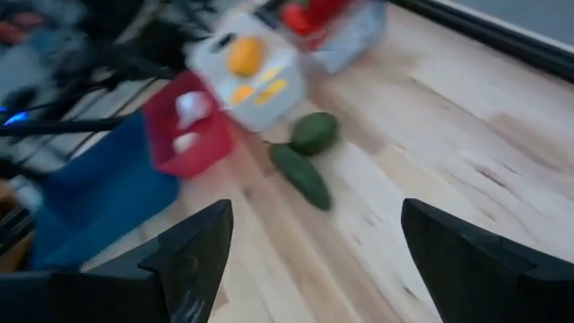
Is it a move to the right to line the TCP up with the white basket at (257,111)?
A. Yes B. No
B
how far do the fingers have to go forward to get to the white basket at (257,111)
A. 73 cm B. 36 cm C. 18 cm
B
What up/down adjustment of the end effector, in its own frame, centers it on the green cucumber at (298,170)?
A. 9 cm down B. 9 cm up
A
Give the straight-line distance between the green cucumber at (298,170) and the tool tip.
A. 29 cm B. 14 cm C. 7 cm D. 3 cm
A
